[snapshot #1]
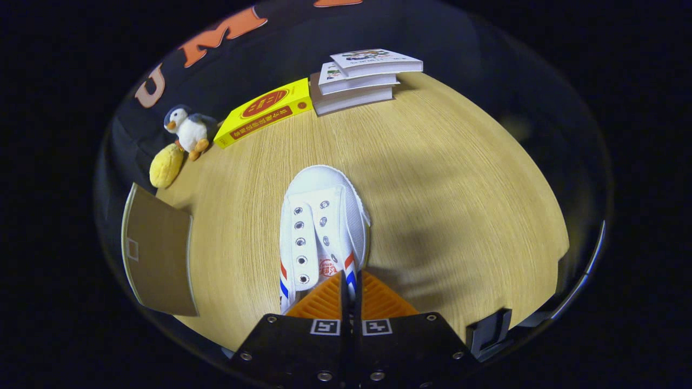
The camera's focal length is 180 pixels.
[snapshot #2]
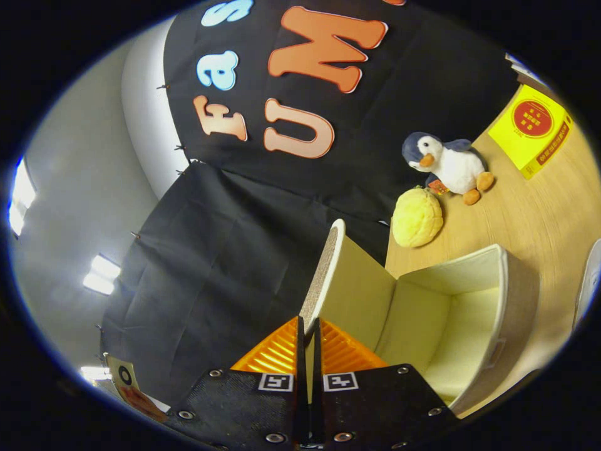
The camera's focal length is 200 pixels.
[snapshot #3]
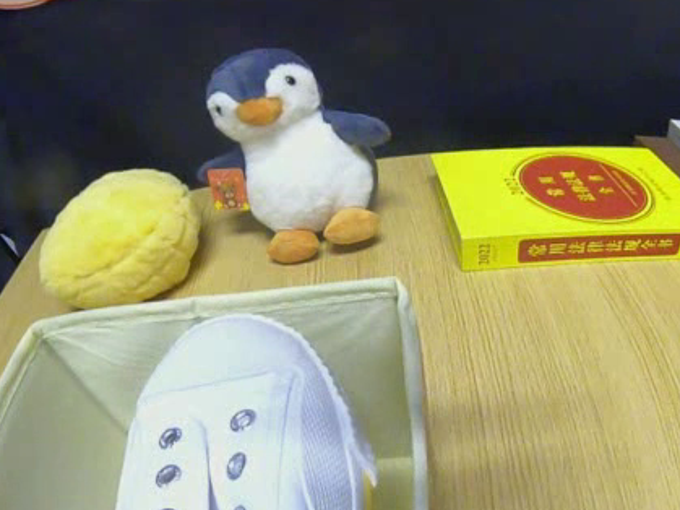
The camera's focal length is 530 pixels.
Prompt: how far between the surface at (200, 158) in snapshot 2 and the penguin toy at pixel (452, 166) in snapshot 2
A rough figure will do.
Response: I get 138 cm.

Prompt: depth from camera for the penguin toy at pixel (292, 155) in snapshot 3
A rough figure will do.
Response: The depth is 47 cm.

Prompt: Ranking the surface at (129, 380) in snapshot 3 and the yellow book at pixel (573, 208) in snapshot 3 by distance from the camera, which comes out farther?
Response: The yellow book at pixel (573, 208) in snapshot 3 is farther.

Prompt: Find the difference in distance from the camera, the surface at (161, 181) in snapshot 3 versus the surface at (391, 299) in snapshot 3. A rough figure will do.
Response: Roughly 29 cm farther from the camera.

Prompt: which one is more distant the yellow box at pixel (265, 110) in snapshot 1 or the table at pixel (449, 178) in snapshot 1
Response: My answer is the yellow box.

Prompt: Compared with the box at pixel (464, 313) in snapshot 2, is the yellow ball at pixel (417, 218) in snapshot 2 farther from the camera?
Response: Yes

